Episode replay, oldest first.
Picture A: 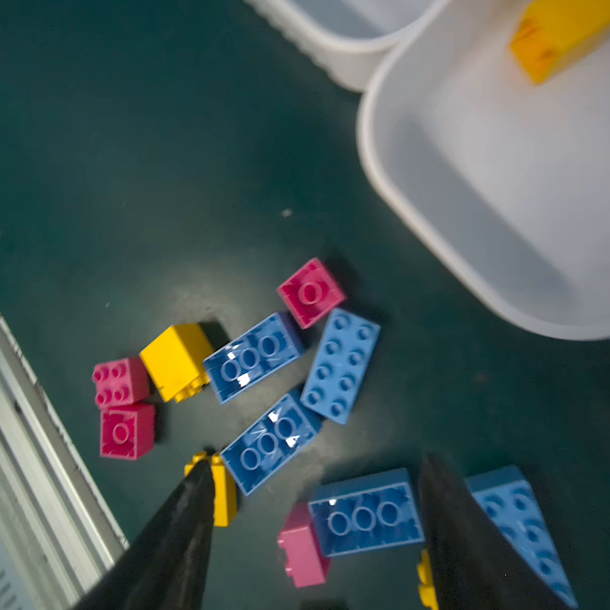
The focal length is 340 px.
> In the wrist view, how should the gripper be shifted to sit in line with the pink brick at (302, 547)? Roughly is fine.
Left 0.00 m, down 0.14 m
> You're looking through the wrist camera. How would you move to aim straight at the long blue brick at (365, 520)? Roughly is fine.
Right 0.04 m, down 0.13 m
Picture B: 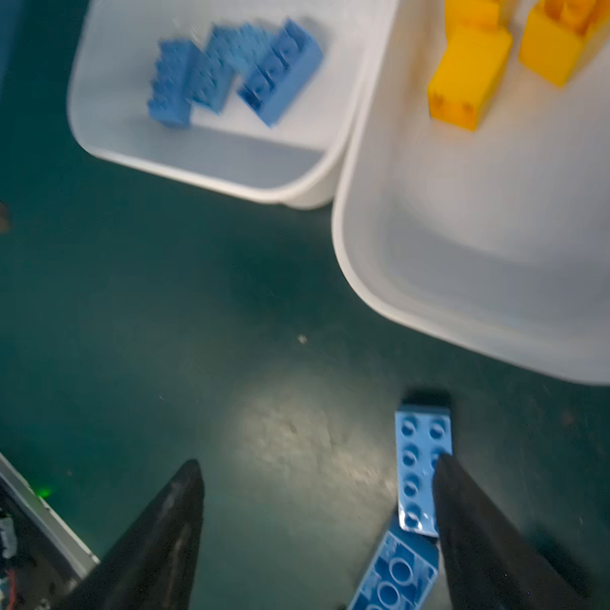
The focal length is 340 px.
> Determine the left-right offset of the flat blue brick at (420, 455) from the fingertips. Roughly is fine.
Right 0.07 m
